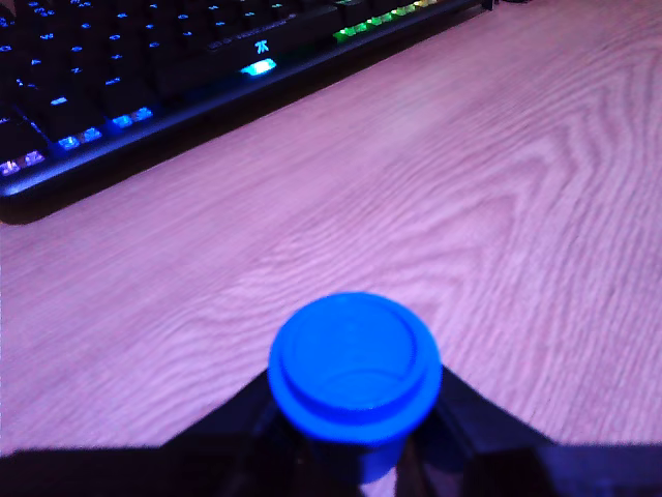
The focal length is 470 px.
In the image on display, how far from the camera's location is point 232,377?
0.461 ft

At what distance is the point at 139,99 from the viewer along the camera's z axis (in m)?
0.204

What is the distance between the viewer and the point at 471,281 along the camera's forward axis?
167 millimetres

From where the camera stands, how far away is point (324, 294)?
0.163m

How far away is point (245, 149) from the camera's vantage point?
0.758ft

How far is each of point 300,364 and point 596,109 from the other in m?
0.246

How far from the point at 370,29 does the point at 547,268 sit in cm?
18.7

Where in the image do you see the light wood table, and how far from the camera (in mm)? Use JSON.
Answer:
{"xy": [497, 206], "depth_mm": 196}

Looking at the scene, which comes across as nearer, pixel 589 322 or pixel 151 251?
pixel 589 322

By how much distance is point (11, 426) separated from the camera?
0.131m

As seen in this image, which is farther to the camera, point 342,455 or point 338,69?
point 338,69

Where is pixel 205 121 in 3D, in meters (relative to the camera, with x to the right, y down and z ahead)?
(-0.062, -0.063, 0.227)

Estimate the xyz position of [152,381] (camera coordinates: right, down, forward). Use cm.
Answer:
(-5.4, 3.9, 14.0)

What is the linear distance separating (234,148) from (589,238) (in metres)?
0.163

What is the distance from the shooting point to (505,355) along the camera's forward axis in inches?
5.69

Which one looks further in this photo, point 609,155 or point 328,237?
point 609,155

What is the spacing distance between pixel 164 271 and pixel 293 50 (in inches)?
5.68

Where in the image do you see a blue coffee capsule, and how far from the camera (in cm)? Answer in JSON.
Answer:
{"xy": [354, 364], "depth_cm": 8.3}

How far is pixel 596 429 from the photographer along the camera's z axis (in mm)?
128
